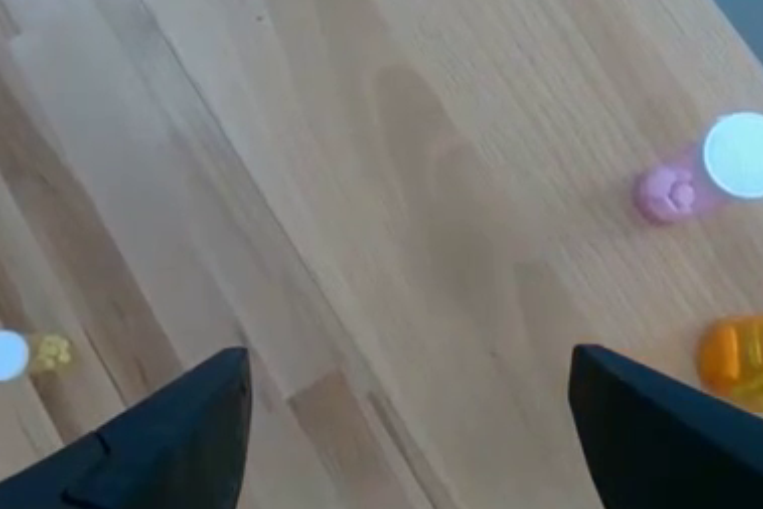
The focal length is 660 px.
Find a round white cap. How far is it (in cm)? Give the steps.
Position in the image: (5, 347)
Edges: (2, 330), (2, 381)
Apparent span = 381 - 330 = 51 px
Real span ≈ 2.7 cm
Distance from the camera = focal length × real span / apparent span = 660 × 2.7 / 51 = 34.9 cm
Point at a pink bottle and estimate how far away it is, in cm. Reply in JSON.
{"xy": [733, 170], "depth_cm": 19.3}
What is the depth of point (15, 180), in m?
0.419
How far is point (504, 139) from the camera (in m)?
0.259
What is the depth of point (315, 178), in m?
0.261
